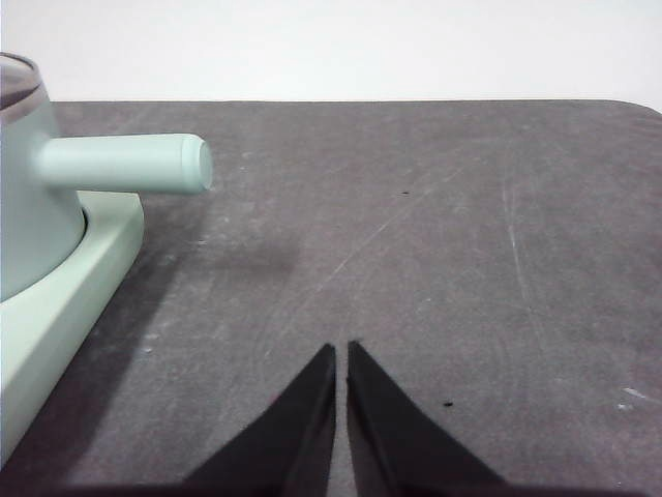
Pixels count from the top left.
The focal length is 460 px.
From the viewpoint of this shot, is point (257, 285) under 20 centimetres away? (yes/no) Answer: No.
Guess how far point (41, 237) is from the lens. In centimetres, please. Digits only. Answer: 24.4
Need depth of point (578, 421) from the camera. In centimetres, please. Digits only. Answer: 24.4
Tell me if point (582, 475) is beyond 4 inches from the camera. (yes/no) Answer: Yes.
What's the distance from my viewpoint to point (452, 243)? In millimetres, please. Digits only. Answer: 379
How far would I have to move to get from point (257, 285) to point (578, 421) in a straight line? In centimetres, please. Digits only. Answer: 21.3
